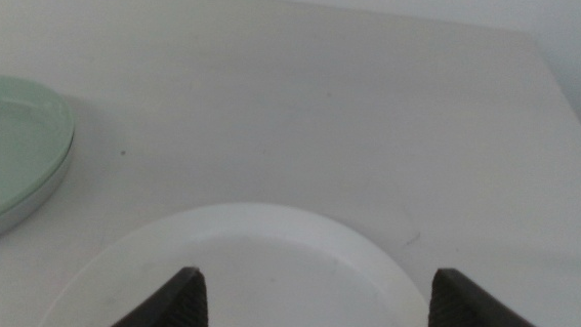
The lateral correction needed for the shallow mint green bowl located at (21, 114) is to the left.
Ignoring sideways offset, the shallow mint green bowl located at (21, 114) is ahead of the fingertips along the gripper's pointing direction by 25 centimeters.
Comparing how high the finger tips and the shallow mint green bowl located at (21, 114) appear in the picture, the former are lower.
